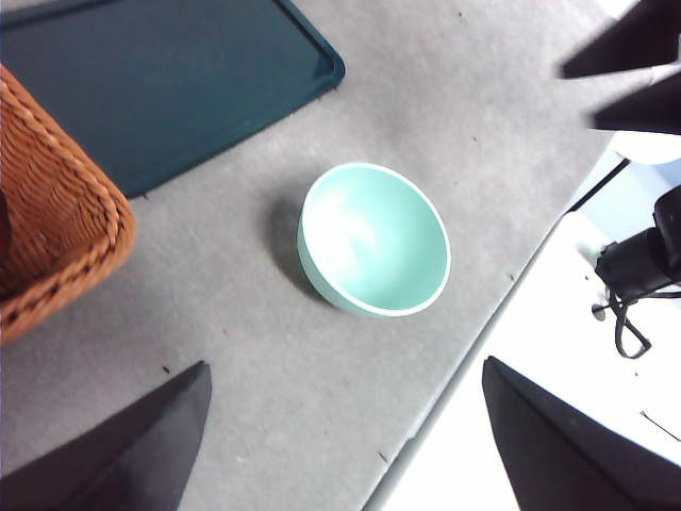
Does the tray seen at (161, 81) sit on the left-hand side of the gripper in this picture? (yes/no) Yes.
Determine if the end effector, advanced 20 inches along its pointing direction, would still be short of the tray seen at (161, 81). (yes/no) No.
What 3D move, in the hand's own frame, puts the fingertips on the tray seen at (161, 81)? Left: 5.8 inches; up: 2.6 inches; forward: 11.7 inches.
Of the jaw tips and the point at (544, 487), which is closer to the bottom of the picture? The point at (544, 487).
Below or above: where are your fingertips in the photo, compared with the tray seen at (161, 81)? Below.
